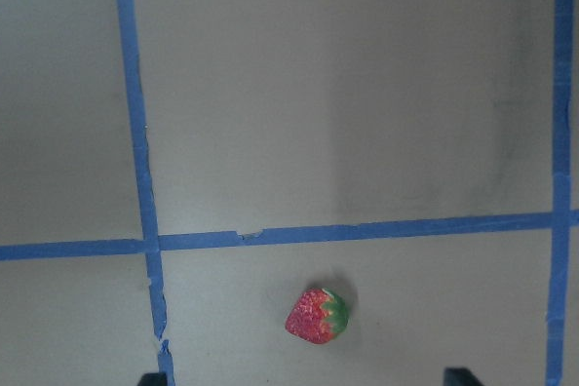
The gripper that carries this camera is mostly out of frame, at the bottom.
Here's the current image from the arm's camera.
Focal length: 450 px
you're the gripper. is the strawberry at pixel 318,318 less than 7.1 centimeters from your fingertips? no
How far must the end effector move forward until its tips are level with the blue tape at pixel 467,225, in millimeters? 111 millimeters
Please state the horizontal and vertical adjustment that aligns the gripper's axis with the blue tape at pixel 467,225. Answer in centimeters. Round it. right: 10 centimeters / up: 4 centimeters
